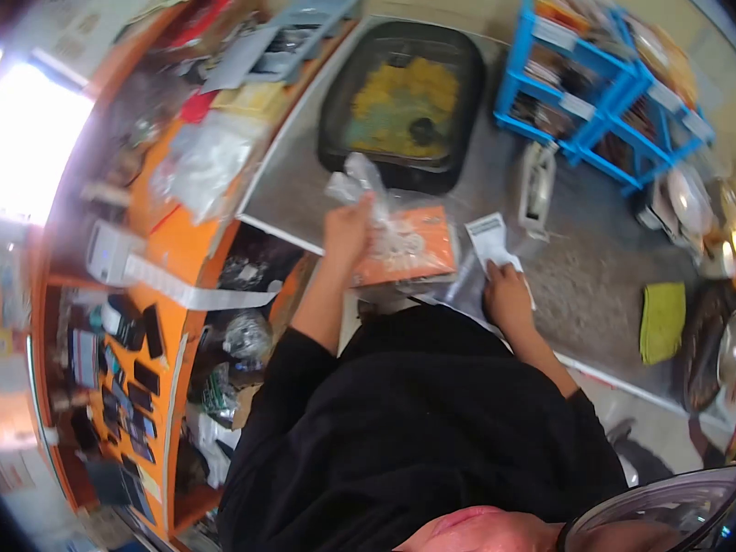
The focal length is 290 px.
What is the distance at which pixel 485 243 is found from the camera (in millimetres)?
528

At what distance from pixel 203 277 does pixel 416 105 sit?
688mm

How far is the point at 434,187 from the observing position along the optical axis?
0.538m

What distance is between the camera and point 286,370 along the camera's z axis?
0.351m

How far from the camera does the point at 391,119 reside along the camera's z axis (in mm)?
548

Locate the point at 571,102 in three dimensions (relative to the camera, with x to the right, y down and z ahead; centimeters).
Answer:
(35.5, -30.6, 33.2)

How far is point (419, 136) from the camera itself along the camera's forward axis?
0.537 m

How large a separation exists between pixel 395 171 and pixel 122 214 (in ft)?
3.082

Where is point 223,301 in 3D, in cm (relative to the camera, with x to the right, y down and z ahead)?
(-44.6, 8.0, 79.4)

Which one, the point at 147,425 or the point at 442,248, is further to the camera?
the point at 147,425

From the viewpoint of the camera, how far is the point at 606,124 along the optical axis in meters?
0.338

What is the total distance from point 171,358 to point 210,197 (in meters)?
0.482

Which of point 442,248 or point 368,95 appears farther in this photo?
point 368,95

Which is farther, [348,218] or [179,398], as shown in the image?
[179,398]

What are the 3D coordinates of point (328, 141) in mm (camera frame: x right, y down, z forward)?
(-84, -279, 542)

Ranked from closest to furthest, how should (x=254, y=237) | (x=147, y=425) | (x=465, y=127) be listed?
(x=465, y=127)
(x=147, y=425)
(x=254, y=237)

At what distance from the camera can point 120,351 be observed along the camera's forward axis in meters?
0.689

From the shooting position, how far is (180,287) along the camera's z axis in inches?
26.10

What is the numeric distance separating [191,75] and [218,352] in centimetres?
121.1

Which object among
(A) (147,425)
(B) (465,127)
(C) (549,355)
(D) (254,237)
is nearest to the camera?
(C) (549,355)

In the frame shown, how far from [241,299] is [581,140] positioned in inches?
42.33

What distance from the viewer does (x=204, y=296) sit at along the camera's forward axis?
704 millimetres

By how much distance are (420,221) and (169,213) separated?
2.405ft
